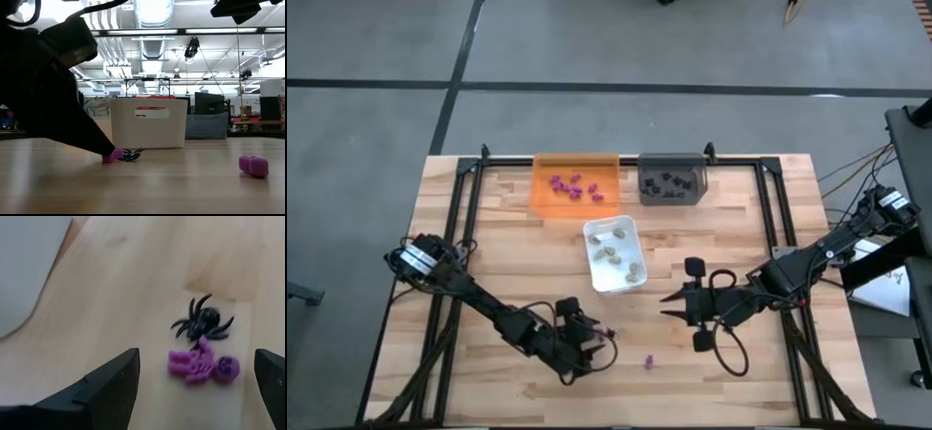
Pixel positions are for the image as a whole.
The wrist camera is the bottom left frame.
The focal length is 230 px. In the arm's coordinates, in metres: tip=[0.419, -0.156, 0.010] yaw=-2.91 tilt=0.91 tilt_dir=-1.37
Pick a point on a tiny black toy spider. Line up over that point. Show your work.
Tiny black toy spider: pixel (202, 322)
Spot straight below the gripper: (198, 359)
Error right in the image ≈ 0.003 m
Error up in the image ≈ 0.023 m
Image right, in the arm's axes = (cos(yaw), sin(yaw)) = (cos(-2.91), sin(-2.91)) = (-0.973, -0.230)
Image up, in the arm's axes = (-sin(yaw), cos(yaw)) = (0.230, -0.973)
Move = error right * image right + error up * image up = 0.003 * (-0.973, -0.230) + 0.023 * (0.230, -0.973) = (0.002, -0.023) m
Goal = tip + move = (0.419, -0.156) + (0.002, -0.023) = (0.421, -0.179) m
Distance to move = sqrt(0.002^2 + (-0.023)^2) = 0.023 m
Lined up to begin with (within 0.02 m)? 0.023 >= 0.02, so no
